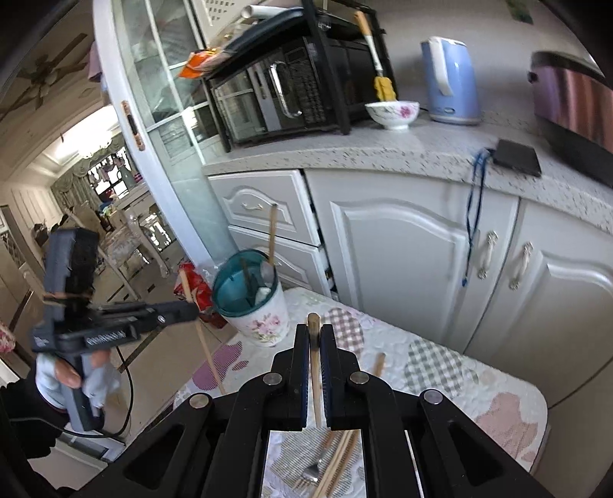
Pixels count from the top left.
The depth of the floral holder @ column 264, row 326 is 14.7 inches.
From where the picture was taken, the fork @ column 312, row 473 is about 9.2 inches away.
Of pixel column 204, row 160 and pixel column 135, row 403, the one farther from the camera is pixel column 135, row 403.
From the fork @ column 312, row 473 to the floral holder @ column 264, row 326 it is 9.6 inches.
In this image, the depth of pixel column 369, row 387 is roughly 2.8 inches.
